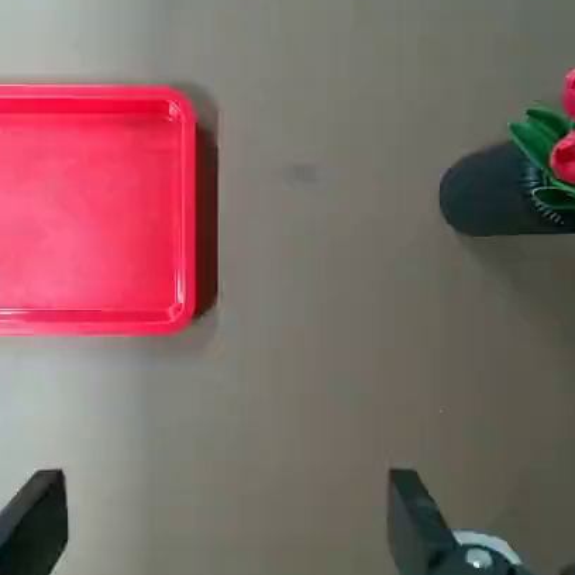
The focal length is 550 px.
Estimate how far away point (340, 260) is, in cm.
62.9
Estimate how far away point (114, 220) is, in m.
0.61
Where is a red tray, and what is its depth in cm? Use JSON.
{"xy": [35, 203], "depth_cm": 60.6}
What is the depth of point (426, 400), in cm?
64.5
